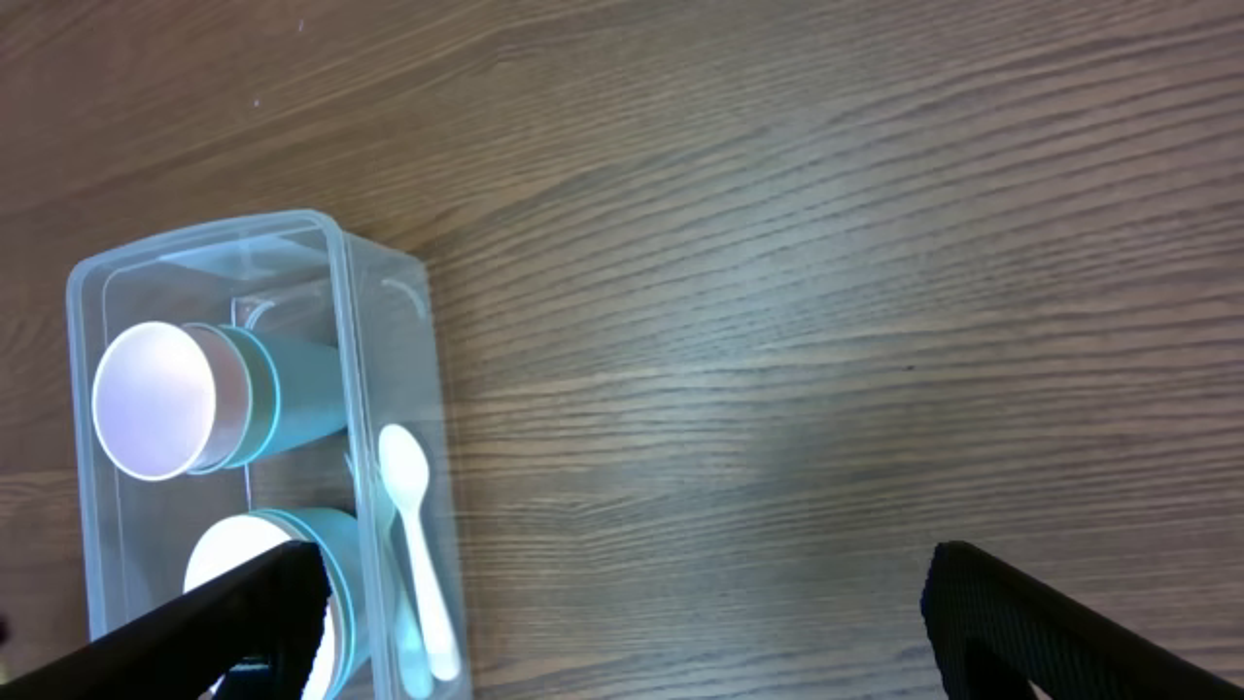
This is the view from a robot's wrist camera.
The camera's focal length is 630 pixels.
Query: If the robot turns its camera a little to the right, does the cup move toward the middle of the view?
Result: No
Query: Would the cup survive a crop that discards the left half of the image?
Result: No
